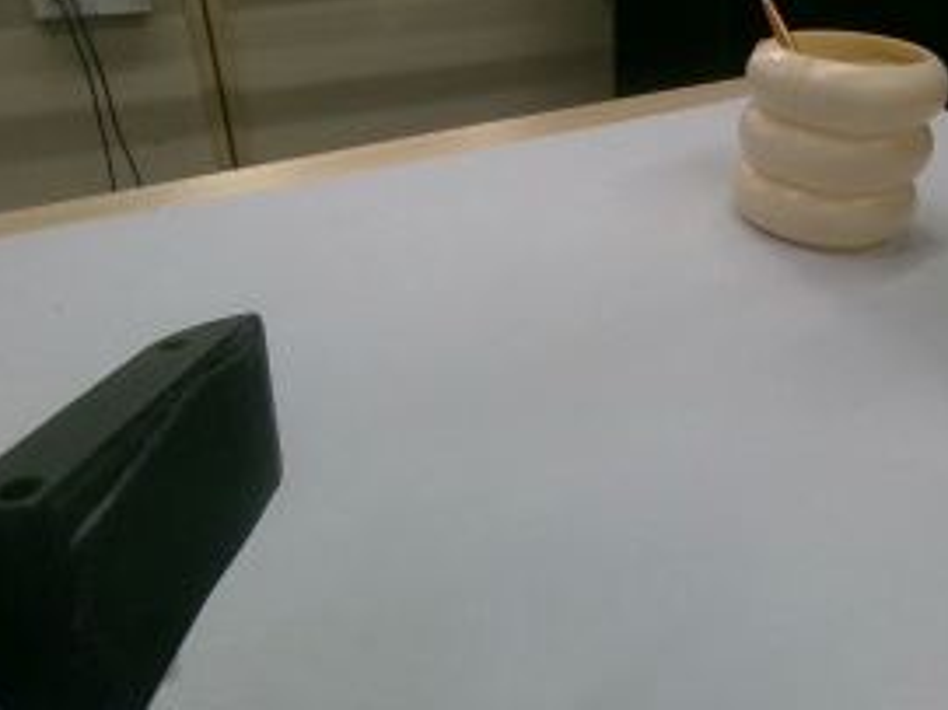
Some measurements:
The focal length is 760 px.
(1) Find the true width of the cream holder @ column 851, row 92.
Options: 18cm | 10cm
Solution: 10cm
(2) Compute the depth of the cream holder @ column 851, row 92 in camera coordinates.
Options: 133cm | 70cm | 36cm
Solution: 36cm
